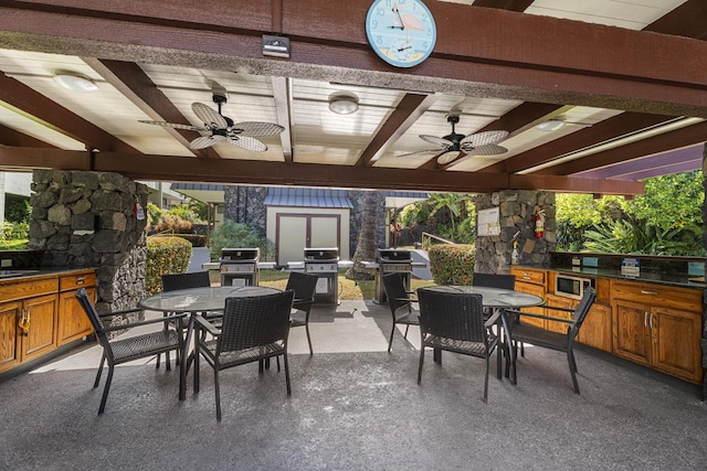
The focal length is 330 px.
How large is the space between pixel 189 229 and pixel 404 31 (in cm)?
1193

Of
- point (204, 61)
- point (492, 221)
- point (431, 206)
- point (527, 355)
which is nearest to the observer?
point (204, 61)

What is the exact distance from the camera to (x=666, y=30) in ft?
6.32

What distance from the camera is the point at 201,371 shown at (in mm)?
3131

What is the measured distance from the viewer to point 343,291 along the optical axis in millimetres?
7445

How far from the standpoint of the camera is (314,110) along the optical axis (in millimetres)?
3287

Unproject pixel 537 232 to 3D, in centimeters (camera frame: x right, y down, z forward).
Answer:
(294, -5, 527)

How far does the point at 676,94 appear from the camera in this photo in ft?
6.16

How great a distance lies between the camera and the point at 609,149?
4.32 m

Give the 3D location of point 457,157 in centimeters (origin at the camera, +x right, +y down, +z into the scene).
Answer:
(144, -108, 455)

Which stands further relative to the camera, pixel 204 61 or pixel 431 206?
pixel 431 206

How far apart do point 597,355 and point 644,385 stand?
2.35 ft

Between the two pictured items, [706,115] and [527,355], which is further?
[527,355]

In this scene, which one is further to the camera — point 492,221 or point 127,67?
point 492,221

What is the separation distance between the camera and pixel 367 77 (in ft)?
5.43

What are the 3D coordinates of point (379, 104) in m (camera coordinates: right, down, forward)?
(0.24, -1.24, 3.09)

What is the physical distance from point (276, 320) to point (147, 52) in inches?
73.2

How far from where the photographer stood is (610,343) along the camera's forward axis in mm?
3410

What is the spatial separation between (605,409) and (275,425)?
2.44 m

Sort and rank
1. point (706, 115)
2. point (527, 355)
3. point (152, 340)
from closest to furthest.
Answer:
1. point (706, 115)
2. point (152, 340)
3. point (527, 355)

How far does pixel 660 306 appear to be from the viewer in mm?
2963

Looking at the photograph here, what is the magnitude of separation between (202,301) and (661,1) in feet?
11.9

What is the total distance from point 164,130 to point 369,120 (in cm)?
241
